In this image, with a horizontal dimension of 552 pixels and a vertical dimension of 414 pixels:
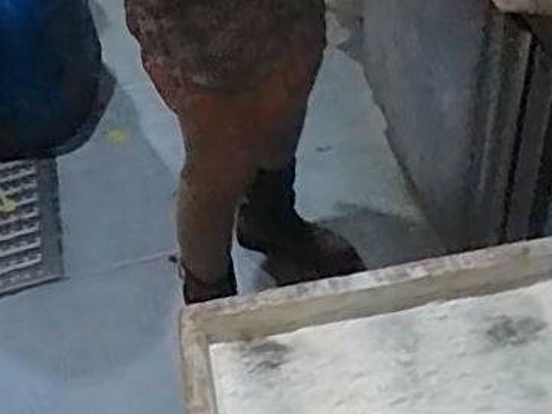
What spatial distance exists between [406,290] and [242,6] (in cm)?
47.7

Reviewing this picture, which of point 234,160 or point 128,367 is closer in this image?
point 234,160

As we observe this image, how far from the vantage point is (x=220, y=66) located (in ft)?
4.206

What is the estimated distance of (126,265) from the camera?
1903 millimetres

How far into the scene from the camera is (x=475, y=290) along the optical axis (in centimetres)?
103.7

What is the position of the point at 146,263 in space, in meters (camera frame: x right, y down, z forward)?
(-0.276, 0.121, 1.874)

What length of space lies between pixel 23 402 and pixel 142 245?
42.2 cm

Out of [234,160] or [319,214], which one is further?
[319,214]

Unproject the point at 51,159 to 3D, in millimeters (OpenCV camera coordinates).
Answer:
(-548, -117, 2137)

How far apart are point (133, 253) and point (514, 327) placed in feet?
3.614

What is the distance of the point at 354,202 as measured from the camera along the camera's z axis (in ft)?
7.112

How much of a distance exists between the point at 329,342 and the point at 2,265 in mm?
1201

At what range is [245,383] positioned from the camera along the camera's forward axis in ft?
3.191

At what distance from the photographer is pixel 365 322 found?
39.96 inches

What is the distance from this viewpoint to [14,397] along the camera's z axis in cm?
170.2

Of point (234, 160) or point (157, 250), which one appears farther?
point (157, 250)

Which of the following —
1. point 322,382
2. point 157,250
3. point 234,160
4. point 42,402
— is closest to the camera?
point 322,382

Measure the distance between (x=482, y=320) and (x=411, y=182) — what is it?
2.851 ft

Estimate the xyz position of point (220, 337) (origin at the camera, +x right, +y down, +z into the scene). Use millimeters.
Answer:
(-64, 151, 1015)

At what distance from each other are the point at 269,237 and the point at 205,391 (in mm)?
912

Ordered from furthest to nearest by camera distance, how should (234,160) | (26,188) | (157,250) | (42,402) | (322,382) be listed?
(26,188) → (157,250) → (42,402) → (234,160) → (322,382)

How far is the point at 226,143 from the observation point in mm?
1346

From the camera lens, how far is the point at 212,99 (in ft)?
4.316
